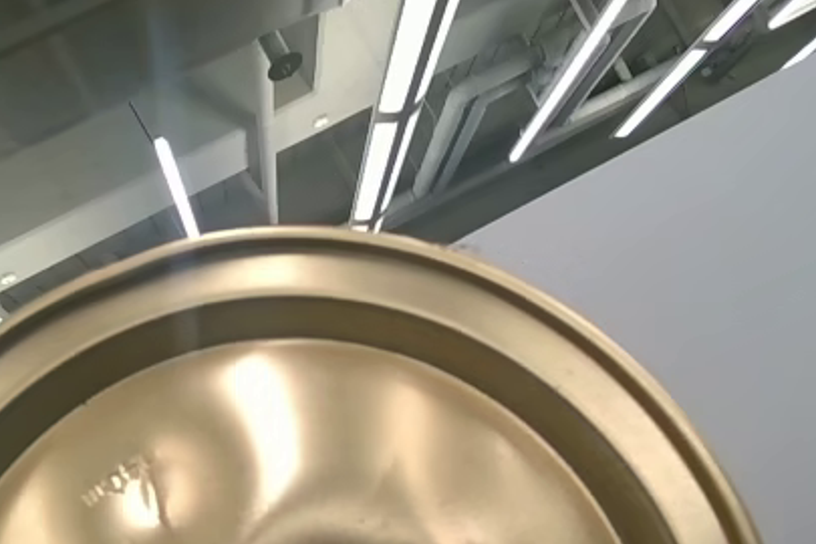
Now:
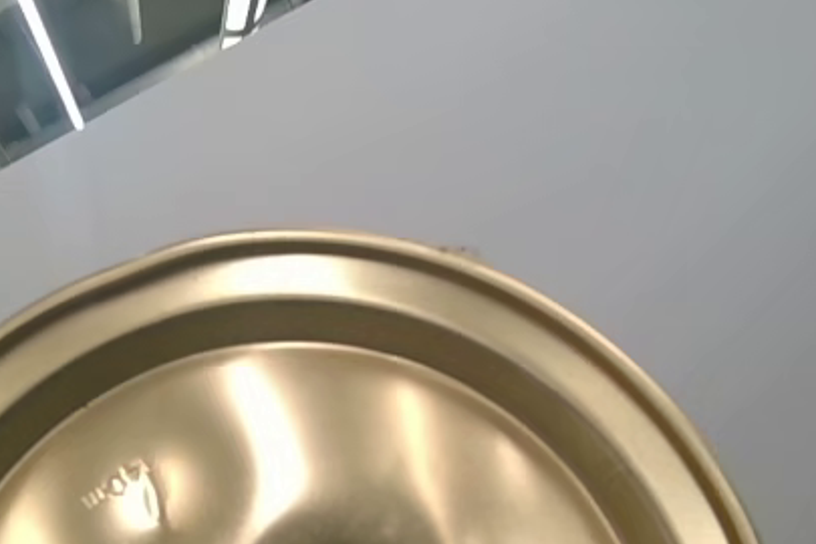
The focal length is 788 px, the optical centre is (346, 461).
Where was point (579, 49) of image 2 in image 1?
[707, 266]
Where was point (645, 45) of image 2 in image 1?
[773, 260]
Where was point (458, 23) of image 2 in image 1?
[590, 246]
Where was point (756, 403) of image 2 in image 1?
out of view
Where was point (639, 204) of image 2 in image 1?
[776, 407]
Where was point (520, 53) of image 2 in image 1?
[651, 271]
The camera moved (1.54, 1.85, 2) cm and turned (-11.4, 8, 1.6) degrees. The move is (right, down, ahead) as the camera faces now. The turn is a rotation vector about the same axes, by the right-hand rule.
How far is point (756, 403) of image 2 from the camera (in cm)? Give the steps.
In image 1: out of view, so can't triangulate
Depth ≈ 48.5 cm
